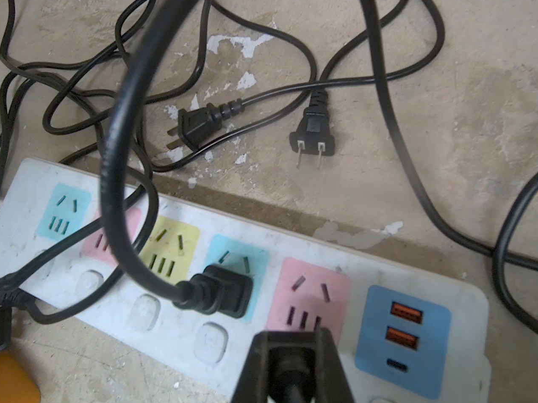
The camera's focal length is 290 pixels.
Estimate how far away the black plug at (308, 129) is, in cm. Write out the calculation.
True span ~ 2.3 cm
Opposite edges: (292, 132), (329, 126)
Span in the image = sqrt((329 - 292)**2 + (132 - 126)**2) = 37 px
Depth = focal length * true span / span in the image = 290 * 2.3 / 37 = 18.0 cm
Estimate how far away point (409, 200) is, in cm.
16.5
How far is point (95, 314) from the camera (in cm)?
16.0
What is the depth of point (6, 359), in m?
0.196
